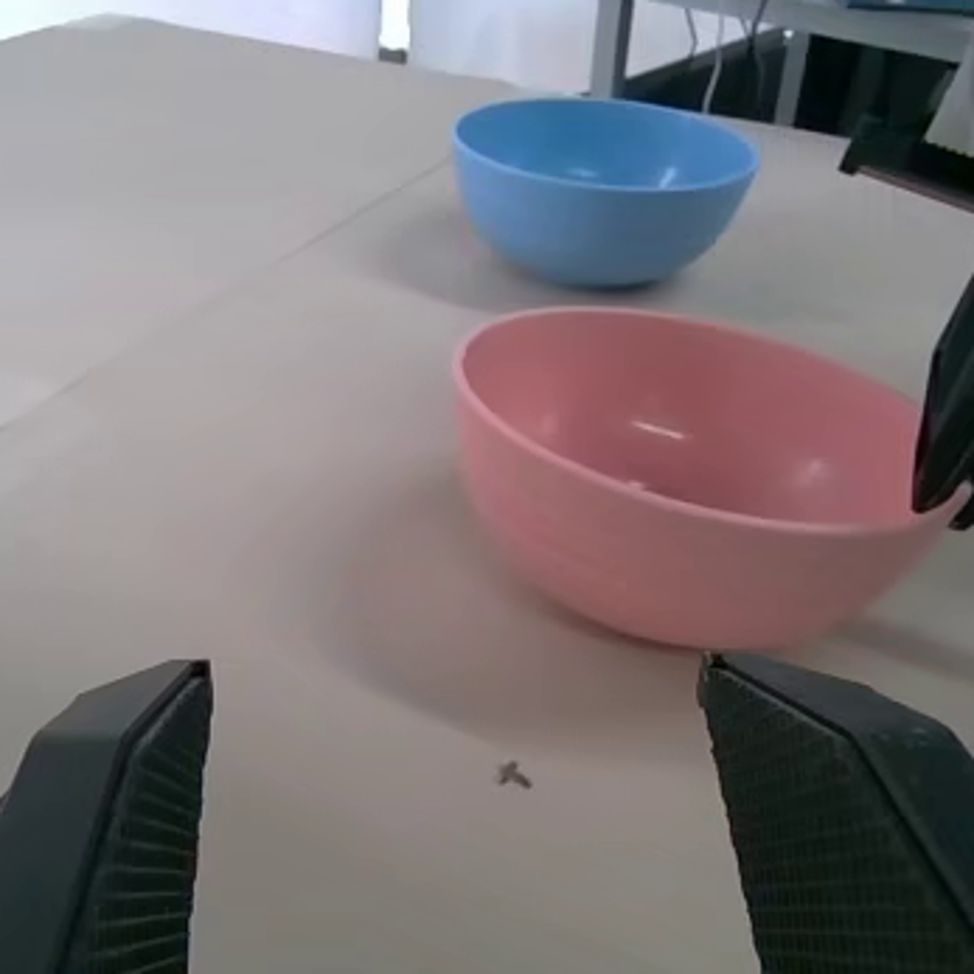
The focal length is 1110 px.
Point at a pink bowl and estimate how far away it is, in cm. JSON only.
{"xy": [697, 481], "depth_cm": 34.5}
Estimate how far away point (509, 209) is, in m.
0.47
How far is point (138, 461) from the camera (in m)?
0.38
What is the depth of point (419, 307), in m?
0.48
